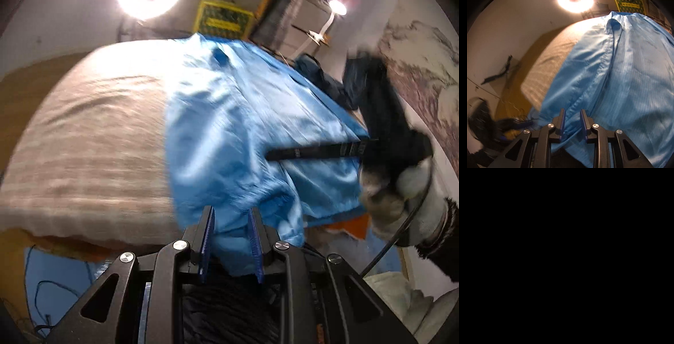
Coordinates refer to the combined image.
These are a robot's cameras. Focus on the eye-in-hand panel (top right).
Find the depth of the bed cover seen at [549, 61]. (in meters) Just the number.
0.340
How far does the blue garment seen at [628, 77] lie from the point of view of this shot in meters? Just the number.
0.120
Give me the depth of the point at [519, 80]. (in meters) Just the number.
1.338
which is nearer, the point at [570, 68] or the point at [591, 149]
point at [591, 149]
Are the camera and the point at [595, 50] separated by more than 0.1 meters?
Yes
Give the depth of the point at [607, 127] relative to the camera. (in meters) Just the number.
0.119
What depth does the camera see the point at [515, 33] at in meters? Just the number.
1.481
